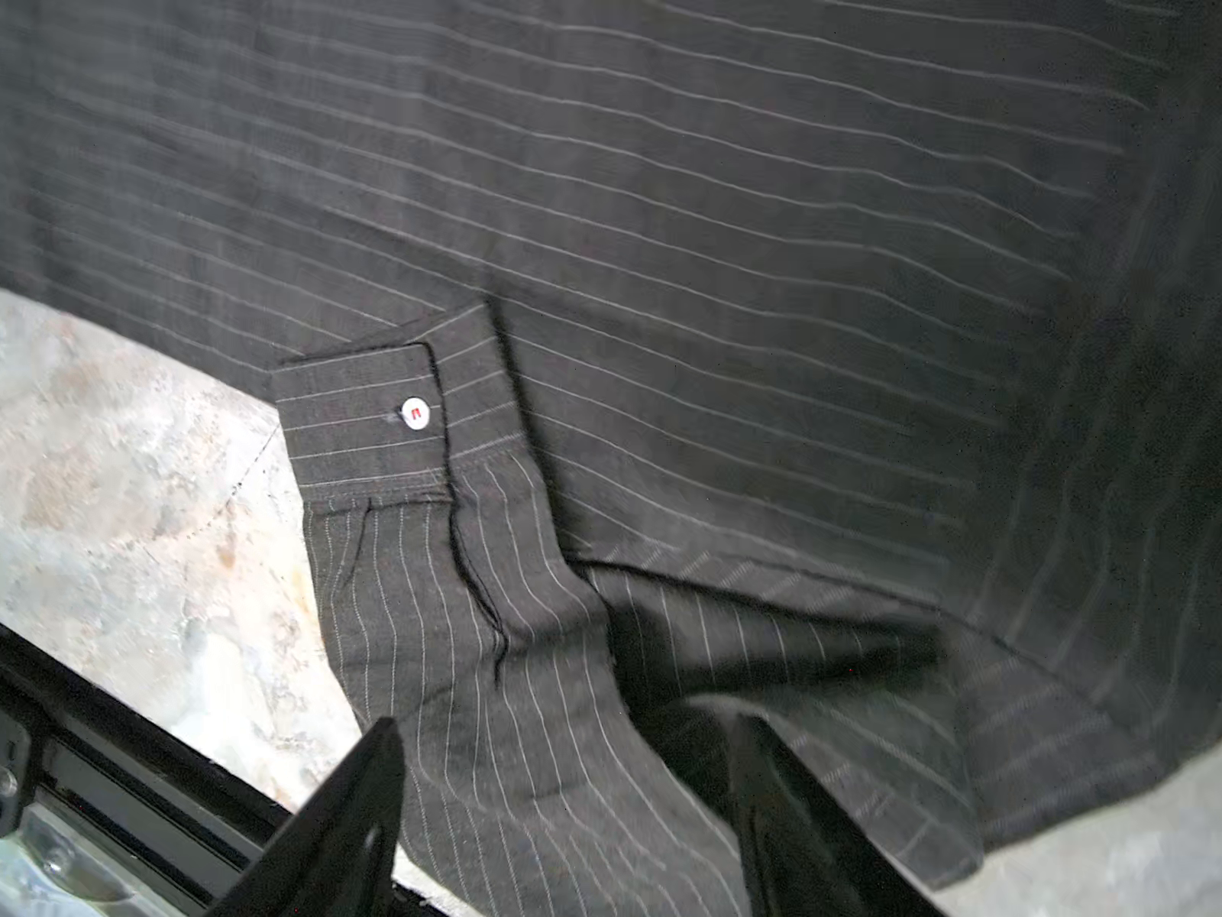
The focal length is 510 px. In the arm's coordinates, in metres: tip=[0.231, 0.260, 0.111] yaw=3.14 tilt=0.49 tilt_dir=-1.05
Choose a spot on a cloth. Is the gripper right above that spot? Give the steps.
Cloth: pixel (811, 291)
Going straight down, the gripper lands at: (626, 584)
Offset right in the picture ≈ 0.061 m
Offset up in the picture ≈ 0.095 m
Picture right, in the arm's axes = (cos(yaw), sin(yaw)) = (cos(3.14), sin(3.14)) = (-1.000, 0.002)
Picture up, in the arm's axes = (-sin(yaw), cos(yaw)) = (-0.002, -1.000)
Move = offset right × picture right + offset up × picture up = 0.061 × (-1.000, 0.002) + 0.095 × (-0.002, -1.000) = (-0.061, -0.095) m
Target = tip + move = (0.231, 0.260) + (-0.061, -0.095) = (0.170, 0.165) m
Length of the move = √((-0.061)² + (-0.095)²) = 0.113 m
Lined up (within 0.02 m)? 0.113 ≥ 0.02, so no
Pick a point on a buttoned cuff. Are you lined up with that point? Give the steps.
Buttoned cuff: pixel (357, 450)
Going straight down, the gripper lands at: (626, 584)
Offset right in the picture ≈ -0.111 m
Offset up in the picture ≈ 0.045 m
Picture right, in the arm's axes = (cos(yaw), sin(yaw)) = (cos(3.14), sin(3.14)) = (-1.000, 0.002)
Picture up, in the arm's axes = (-sin(yaw), cos(yaw)) = (-0.002, -1.000)
Move = offset right × picture right + offset up × picture up = -0.111 × (-1.000, 0.002) + 0.045 × (-0.002, -1.000) = (0.111, -0.045) m
Target = tip + move = (0.231, 0.260) + (0.111, -0.045) = (0.342, 0.215) m
Length of the move = √(0.111² + (-0.045)²) = 0.120 m
Lined up (within 0.02 m)? 0.120 ≥ 0.02, so no
